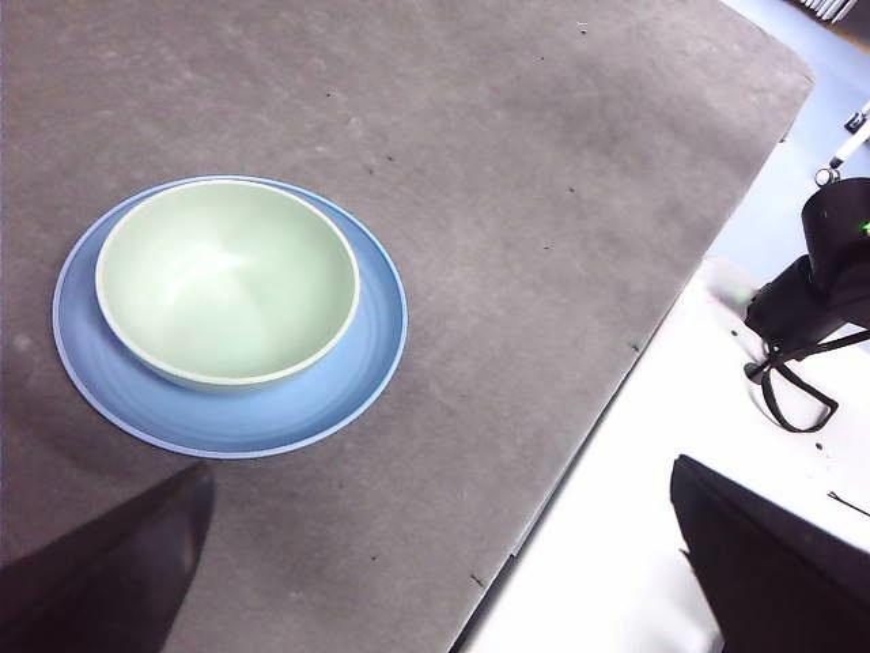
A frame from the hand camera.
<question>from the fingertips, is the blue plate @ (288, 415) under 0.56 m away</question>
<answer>Yes</answer>
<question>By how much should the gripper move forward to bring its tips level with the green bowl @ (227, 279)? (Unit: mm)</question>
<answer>282</answer>
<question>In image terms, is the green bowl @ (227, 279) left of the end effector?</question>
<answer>Yes</answer>
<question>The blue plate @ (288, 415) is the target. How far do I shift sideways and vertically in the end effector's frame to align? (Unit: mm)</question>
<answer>94 to the left / 107 down</answer>
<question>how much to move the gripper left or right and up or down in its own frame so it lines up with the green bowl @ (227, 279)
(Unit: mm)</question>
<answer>142 to the left / 41 down</answer>
